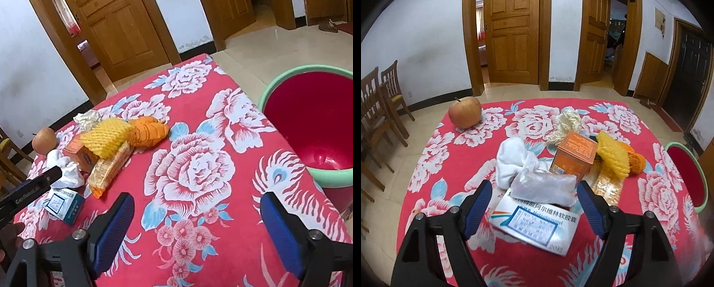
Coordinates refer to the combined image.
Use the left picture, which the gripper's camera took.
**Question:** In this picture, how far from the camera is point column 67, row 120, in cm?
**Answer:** 193.0 centimetres

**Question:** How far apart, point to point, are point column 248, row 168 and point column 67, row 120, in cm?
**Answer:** 217.4 centimetres

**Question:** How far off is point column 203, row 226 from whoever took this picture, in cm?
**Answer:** 17.7 centimetres

